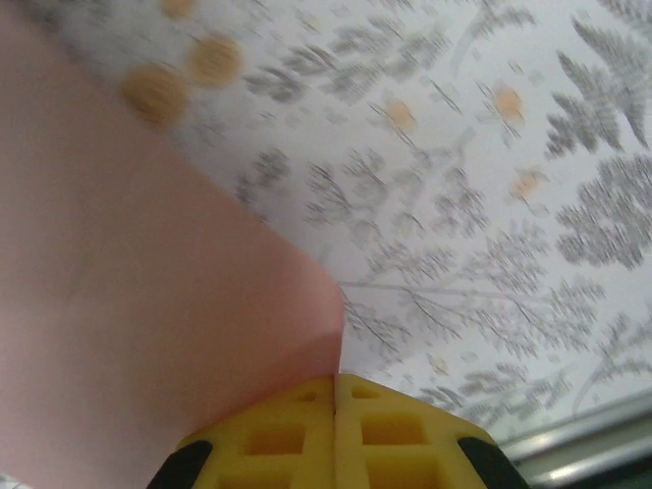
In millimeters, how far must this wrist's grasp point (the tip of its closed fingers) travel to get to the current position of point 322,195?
141

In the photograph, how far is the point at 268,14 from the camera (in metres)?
0.213

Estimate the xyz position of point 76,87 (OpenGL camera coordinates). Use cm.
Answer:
(-13.7, 8.5, -21.3)

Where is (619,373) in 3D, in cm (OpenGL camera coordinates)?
(16.4, -7.3, -22.1)

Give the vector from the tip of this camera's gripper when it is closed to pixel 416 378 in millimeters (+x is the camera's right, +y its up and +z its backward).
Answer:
(49, -41, -134)

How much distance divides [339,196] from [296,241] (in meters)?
0.035

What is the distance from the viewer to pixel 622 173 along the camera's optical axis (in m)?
0.212

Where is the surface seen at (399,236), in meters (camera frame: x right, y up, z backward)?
(0.039, 0.004, -0.220)

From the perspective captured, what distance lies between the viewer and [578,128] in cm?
21.1

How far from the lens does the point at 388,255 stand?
22.1 centimetres

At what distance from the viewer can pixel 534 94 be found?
21.0 centimetres

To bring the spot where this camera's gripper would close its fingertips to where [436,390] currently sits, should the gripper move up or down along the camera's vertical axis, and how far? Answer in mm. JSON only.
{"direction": "down", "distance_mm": 48}

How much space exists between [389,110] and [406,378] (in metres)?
0.150

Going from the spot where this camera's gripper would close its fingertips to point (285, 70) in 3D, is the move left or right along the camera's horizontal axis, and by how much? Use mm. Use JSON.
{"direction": "left", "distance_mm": 25}

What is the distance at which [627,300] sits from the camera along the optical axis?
218 mm

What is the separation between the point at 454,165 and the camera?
215mm

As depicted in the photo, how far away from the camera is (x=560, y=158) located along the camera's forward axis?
0.697 feet

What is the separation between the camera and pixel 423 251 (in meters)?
0.220

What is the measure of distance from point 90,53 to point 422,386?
265mm

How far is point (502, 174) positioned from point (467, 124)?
3.3 cm

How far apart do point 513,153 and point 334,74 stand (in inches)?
4.16

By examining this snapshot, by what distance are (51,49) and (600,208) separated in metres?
0.313
